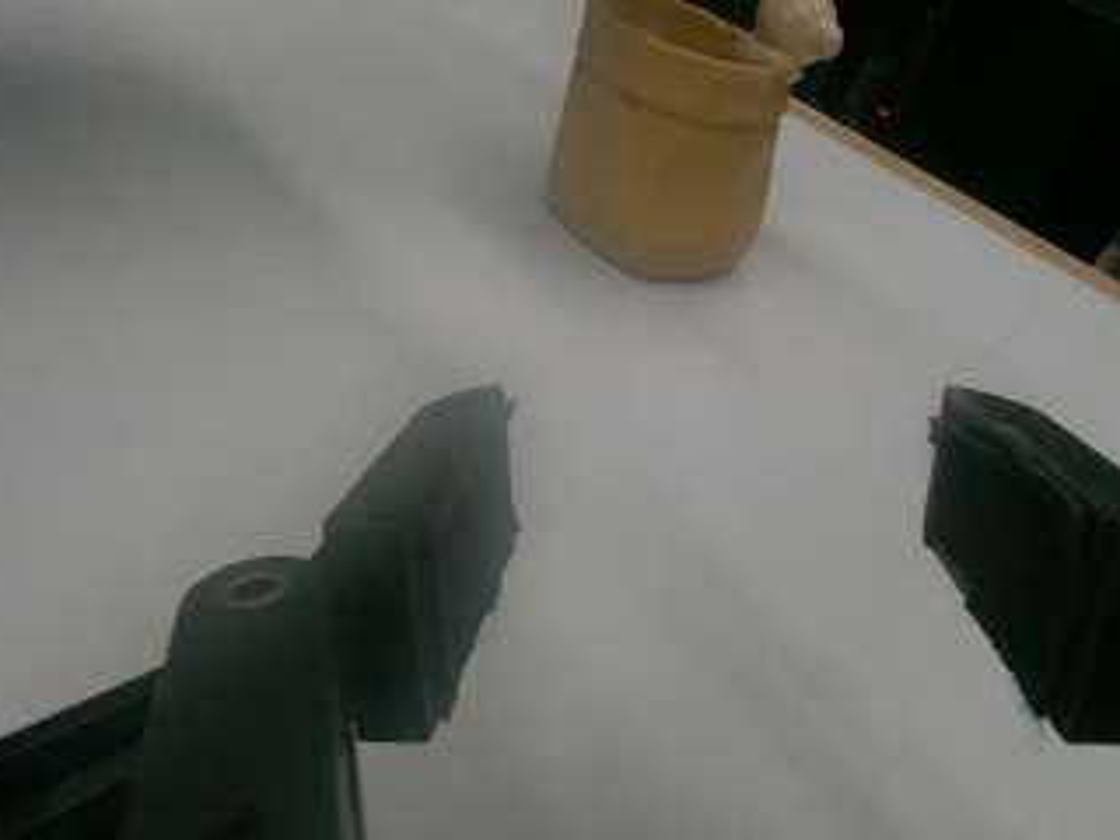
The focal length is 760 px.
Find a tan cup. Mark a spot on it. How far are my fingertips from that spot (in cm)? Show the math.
Where the fingertips would meet: at (720, 478), depth ≈ 11.2 cm
Tan cup: at (663, 148), depth ≈ 24.9 cm
Ahead = object depth - fingertip depth = 24.9 - 11.2 = 13.7 cm
Right of the fingertips ≈ -0.8 cm
Down from the fingertips ≈ -9.8 cm
Straight-line distance = √(ahead² + right² + down²) = √(13.7² + (-0.8)² + (-9.8)²) = 16.9 cm
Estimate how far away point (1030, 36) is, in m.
1.455
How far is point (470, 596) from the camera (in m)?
0.085
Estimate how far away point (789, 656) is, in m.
0.173
